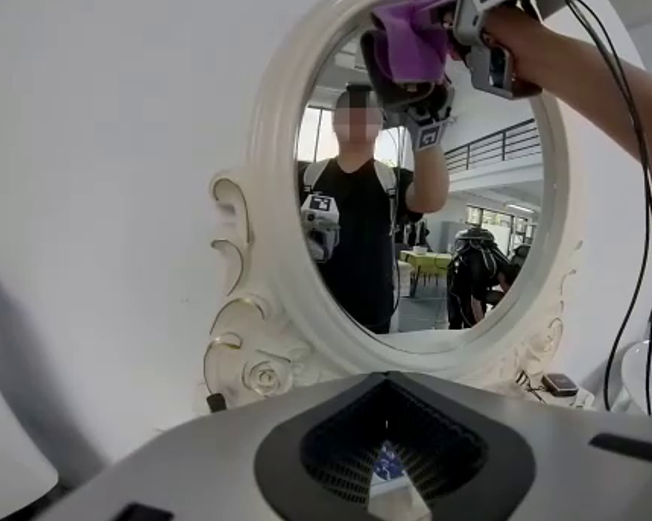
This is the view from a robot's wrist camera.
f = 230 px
Input: Does pixel 494,351 appear deeper in the image than pixel 250,135?
Output: Yep.
Input: how far away is pixel 494,351 from pixel 380,49
Output: I get 48.7 centimetres.
Input: Looking at this photo, is pixel 380,49 farther from the camera than pixel 557,210?
Output: Nope.
Input: How far does pixel 547,151 lie from the point of view of this shot?
Output: Estimated at 28.1 centimetres.
Input: Can you measure pixel 310,334 to pixel 547,151?
Output: They're about 52.2 centimetres apart.
